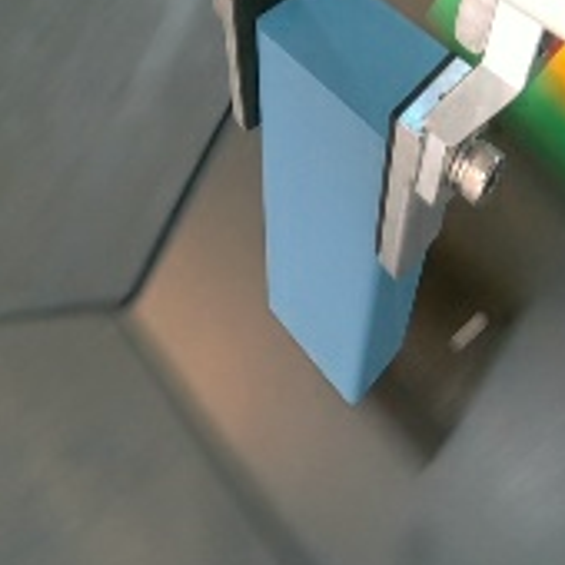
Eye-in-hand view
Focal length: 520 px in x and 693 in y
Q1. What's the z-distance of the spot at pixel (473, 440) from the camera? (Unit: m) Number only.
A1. 0.37

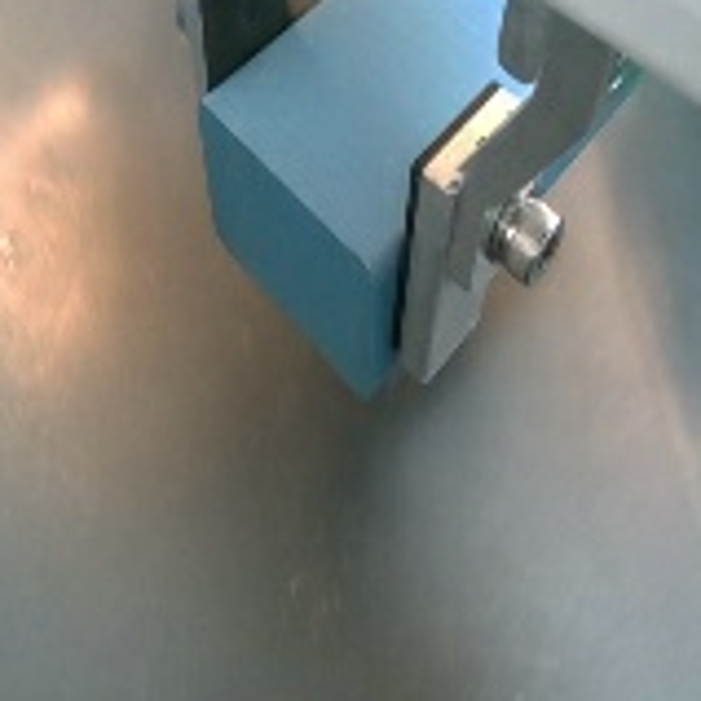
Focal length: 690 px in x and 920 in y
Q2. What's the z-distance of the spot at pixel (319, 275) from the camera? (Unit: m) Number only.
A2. 0.14

